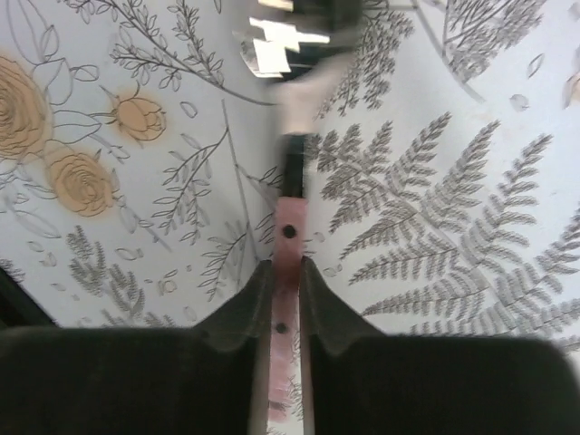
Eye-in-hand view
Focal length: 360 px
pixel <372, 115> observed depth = 13.0 centimetres
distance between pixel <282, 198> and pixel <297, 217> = 0.9 centimetres
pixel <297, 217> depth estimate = 13.6 centimetres
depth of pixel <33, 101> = 13.6 centimetres
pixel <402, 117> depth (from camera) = 13.0 centimetres
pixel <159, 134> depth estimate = 13.8 centimetres
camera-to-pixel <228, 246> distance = 15.2 centimetres
